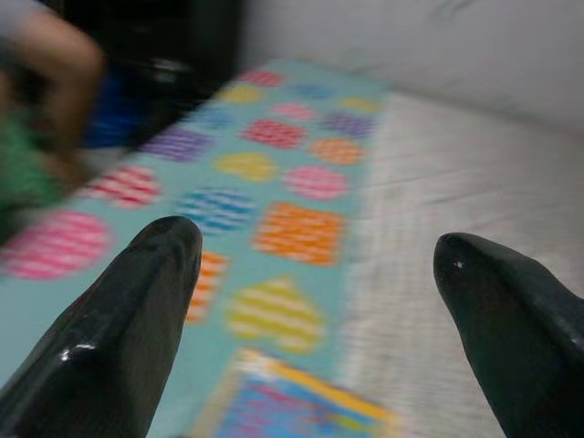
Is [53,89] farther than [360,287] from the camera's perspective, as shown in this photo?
Yes

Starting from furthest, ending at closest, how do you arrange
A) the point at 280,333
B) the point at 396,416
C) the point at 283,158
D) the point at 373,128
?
the point at 373,128
the point at 283,158
the point at 280,333
the point at 396,416

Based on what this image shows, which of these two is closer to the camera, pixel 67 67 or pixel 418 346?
pixel 418 346

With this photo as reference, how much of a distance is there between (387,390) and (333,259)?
0.717 feet

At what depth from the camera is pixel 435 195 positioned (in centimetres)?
81.8

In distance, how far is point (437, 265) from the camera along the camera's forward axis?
0.104 metres

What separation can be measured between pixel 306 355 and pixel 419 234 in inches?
13.92

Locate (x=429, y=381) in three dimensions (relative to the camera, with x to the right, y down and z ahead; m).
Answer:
(0.171, 0.207, 0.465)

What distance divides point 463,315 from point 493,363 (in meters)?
0.015

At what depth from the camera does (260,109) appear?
40.41 inches

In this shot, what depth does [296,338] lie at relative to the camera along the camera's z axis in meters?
0.486

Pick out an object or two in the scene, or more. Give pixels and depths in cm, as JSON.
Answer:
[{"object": "book", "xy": [292, 416], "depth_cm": 39.8}]

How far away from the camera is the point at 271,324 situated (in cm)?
49.8

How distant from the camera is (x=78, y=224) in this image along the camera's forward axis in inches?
23.09

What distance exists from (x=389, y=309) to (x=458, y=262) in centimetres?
48.3

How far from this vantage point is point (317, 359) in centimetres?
46.9

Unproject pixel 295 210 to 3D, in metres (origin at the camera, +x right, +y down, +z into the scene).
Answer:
(0.002, -0.015, 0.699)

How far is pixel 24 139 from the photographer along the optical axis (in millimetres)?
1029
